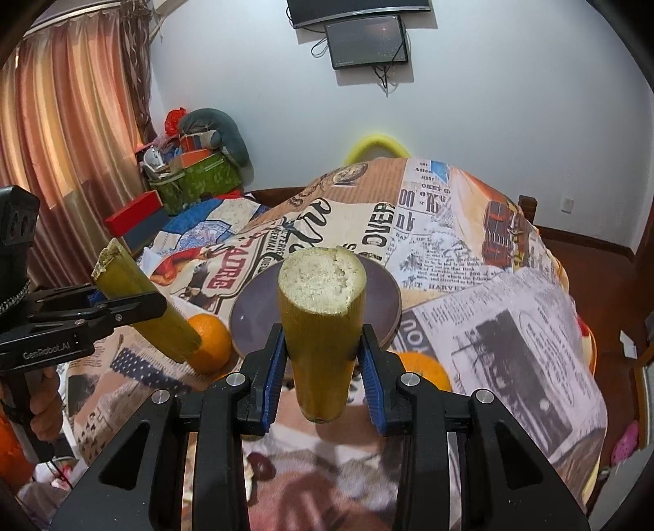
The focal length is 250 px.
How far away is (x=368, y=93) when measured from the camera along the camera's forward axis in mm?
1094

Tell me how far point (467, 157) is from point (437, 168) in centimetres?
86.0

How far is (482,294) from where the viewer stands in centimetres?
25.9

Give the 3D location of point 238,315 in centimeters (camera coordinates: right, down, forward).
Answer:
(-9.6, 5.3, 28.8)

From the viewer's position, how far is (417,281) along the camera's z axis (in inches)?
11.95

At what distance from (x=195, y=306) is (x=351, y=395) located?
23.6 centimetres

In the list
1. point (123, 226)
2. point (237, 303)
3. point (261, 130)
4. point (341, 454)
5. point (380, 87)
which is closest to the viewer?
point (341, 454)

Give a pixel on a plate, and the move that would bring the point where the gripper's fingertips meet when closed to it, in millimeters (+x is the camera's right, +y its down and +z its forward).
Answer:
[256, 316], offset (-76, 18, 162)

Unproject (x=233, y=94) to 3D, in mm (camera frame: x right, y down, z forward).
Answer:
(-580, -1176, 1321)

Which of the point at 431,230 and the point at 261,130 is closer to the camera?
the point at 431,230

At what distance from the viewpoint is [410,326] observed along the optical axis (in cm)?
24.3

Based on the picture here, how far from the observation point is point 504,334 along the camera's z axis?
213mm

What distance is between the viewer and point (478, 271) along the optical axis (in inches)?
11.76

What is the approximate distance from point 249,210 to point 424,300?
0.870 meters

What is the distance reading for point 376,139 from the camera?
4.044 feet

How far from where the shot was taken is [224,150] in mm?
1486

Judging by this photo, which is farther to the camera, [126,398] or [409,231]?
[409,231]
